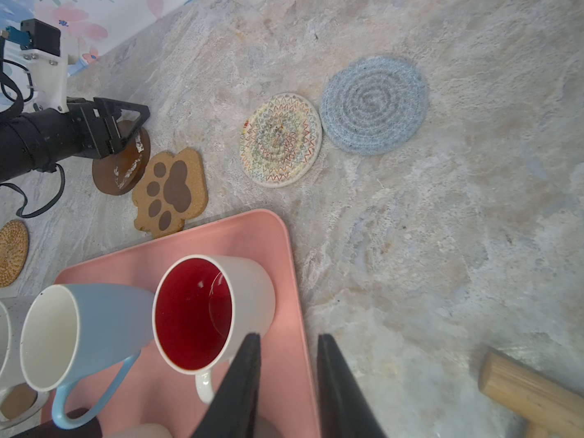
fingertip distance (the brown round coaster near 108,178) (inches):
17
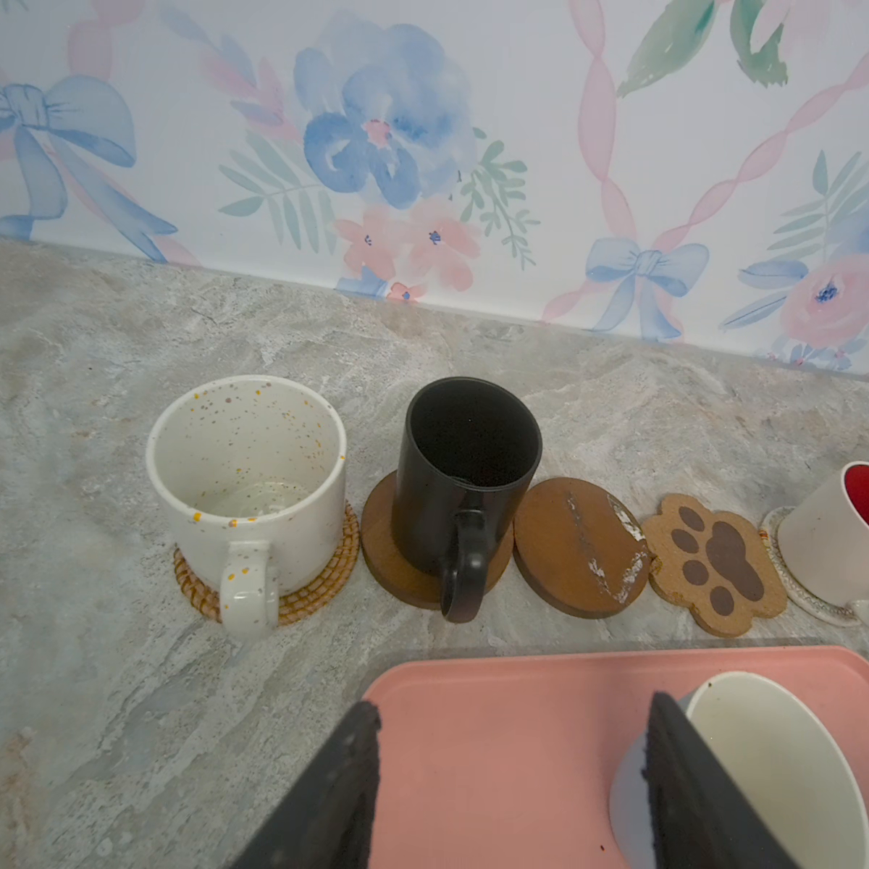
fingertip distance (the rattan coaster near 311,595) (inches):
9
